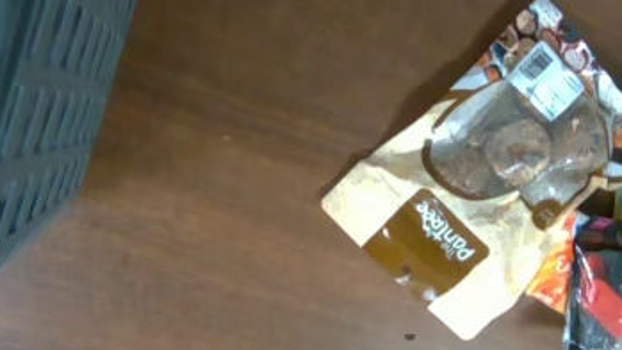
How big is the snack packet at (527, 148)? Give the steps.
Real span ~ 22.0 cm
Edge pixels: (393, 273), (606, 75)
Span in the image = sqrt((606 - 393)**2 + (273 - 75)**2) = 291 px
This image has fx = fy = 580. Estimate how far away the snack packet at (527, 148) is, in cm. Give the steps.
Distance from the camera = focal length * real span / span in the image = 580 * 22.0 / 291 = 43.8 cm
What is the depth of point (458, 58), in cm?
44.3
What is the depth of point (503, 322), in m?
0.47
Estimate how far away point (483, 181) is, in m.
0.42
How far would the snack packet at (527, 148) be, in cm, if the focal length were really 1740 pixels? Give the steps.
Distance from the camera = focal length * real span / span in the image = 1740 * 22.0 / 291 = 131.5 cm
